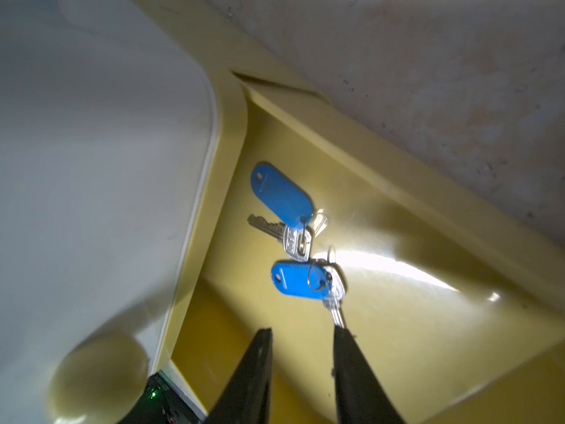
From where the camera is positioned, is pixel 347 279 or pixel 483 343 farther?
pixel 347 279

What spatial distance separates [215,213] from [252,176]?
0.071 metres

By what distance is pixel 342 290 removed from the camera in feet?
0.469

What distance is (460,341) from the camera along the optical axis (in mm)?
110

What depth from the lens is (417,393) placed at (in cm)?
13.0

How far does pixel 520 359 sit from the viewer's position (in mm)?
96

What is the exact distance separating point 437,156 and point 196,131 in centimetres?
9.6

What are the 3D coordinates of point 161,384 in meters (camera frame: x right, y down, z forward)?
(-0.203, 0.273, 0.421)

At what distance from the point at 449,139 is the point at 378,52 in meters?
0.048

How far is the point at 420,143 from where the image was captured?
101 mm

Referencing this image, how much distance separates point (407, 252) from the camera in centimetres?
11.5

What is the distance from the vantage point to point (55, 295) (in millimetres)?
67

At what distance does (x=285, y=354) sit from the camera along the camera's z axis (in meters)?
0.192

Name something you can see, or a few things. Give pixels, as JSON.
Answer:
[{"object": "yellow drawer", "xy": [423, 205]}]

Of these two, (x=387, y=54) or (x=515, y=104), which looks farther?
(x=387, y=54)

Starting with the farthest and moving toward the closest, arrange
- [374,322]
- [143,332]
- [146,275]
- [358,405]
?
[374,322] → [143,332] → [146,275] → [358,405]

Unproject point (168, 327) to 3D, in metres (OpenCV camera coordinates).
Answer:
(-0.061, 0.058, 0.133)

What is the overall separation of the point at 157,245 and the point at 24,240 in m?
0.032
